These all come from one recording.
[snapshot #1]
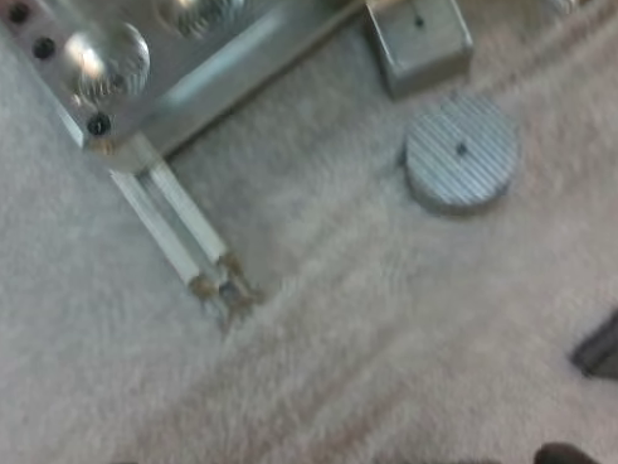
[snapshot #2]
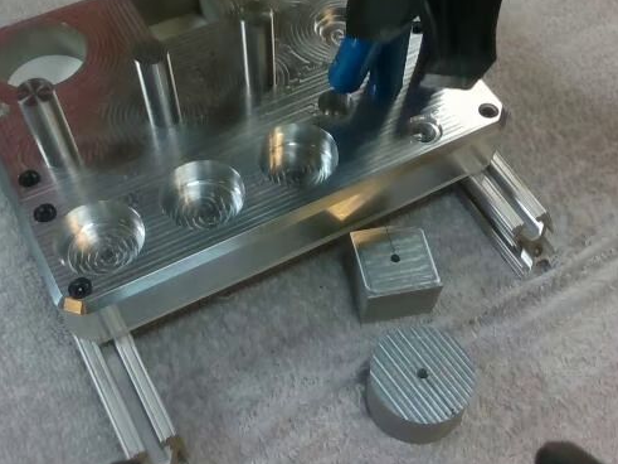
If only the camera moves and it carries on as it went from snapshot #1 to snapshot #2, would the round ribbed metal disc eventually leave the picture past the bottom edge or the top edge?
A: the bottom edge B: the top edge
A: the bottom edge
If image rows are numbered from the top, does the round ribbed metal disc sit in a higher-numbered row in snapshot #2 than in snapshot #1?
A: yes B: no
A: yes
